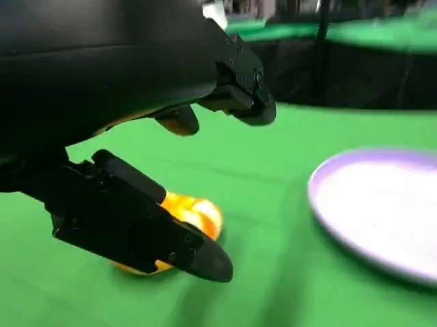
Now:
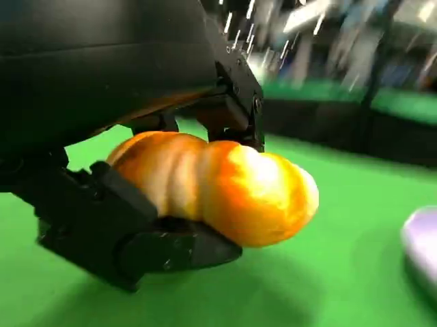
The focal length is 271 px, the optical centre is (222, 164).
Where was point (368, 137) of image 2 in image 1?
[327, 67]
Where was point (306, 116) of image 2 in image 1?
[270, 54]
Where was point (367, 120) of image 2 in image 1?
[324, 50]
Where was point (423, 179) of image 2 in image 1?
[354, 115]
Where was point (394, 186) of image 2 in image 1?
[328, 128]
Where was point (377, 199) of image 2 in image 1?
[311, 145]
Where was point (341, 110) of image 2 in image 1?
[301, 43]
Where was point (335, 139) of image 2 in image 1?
[299, 73]
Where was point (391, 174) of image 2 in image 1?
[330, 115]
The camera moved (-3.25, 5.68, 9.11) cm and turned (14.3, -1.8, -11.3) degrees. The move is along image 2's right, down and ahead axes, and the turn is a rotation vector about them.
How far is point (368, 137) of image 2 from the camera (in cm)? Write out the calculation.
In image 1: (327, 67)
Lens distortion: small
Corrected for the turn = (327, 67) rotated by (-14.3, 1.8, 11.3) degrees = (342, 159)
Disparity in x = 342 - 368 = -26 px
Pixels from centre = 342 - 222 = 120 px
Depth = (focal length * move right - pixels from centre * move ahead) / disparity = (271 * (-3.25) - 120 * 9.11) / (-26) = (-880.75 - 1093.2) / (-26) = -1973.95 / (-26) = 75.9 cm
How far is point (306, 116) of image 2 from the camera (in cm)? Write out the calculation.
In image 1: (270, 54)
Lens distortion: small
Corrected for the turn = (270, 54) rotated by (-14.3, 1.8, 11.3) degrees = (289, 137)
Disparity in y = 137 - 116 = 21 px
Pixels from centre = 137 - 164 = -27 px
Depth = (focal length * move down - pixels from centre * move ahead) / disparity = (271 * 5.68 - (-27) * 9.11) / 21 = (1539.28 - (-245.97)) / 21 = 1785.25 / 21 = 85.0 cm
